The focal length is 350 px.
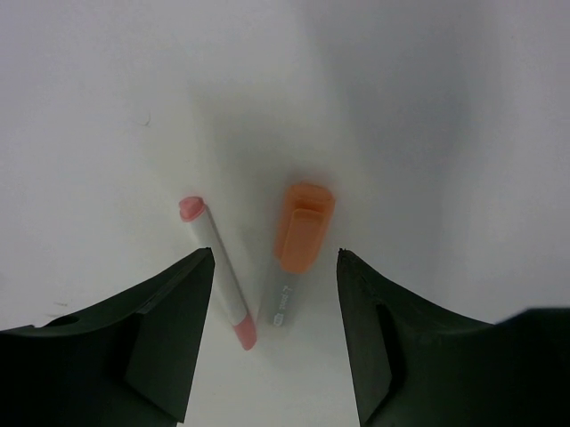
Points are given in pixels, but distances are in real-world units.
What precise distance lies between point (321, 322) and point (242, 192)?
11.4 cm

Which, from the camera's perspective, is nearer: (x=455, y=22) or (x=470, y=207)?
(x=455, y=22)

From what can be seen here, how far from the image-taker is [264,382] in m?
0.292

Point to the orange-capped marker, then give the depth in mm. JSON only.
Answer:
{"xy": [298, 245], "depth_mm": 169}

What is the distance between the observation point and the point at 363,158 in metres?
0.157

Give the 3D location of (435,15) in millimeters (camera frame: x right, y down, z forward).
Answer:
(52, -69, 121)

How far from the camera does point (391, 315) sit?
7.7 cm

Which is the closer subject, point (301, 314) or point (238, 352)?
point (301, 314)

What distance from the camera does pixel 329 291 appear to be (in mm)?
215

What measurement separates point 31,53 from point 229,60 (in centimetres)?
7.9

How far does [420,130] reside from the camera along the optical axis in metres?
0.147

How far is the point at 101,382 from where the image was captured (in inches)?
2.43

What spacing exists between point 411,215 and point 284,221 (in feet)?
0.210

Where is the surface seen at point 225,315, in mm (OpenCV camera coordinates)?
(-42, 69, 236)

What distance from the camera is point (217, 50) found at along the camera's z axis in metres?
0.132

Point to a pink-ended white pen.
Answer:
(218, 271)

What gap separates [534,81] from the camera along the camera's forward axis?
0.433 ft

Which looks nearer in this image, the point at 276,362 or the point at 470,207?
the point at 470,207
